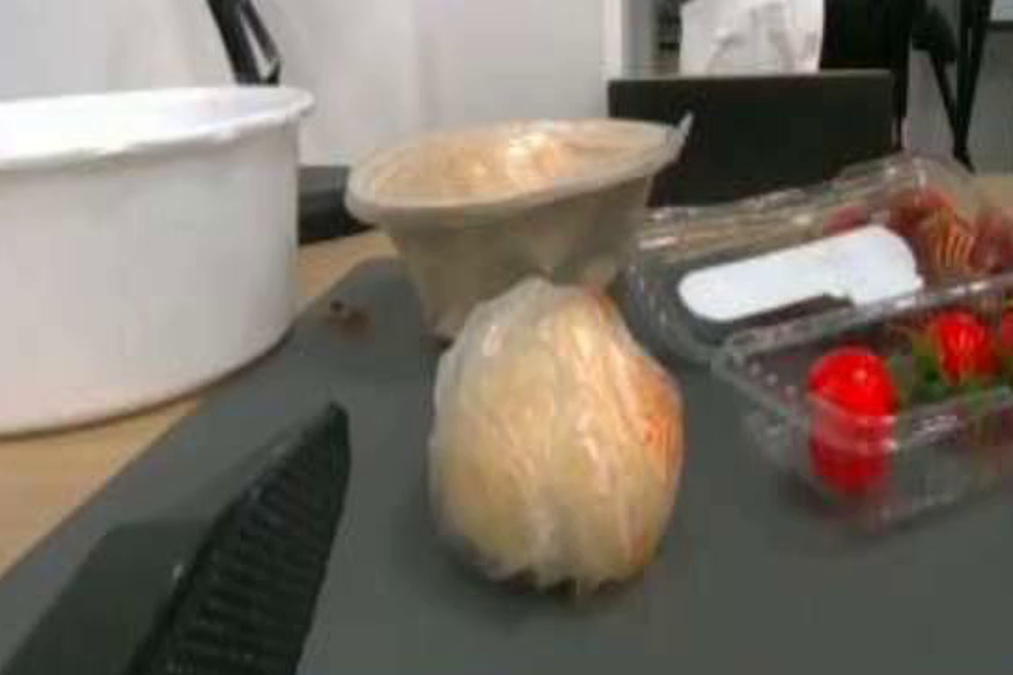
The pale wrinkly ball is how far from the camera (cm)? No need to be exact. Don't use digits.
Twenty-five centimetres

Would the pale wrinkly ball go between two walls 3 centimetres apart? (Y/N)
N

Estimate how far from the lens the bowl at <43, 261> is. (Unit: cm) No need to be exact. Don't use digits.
Thirty-five centimetres

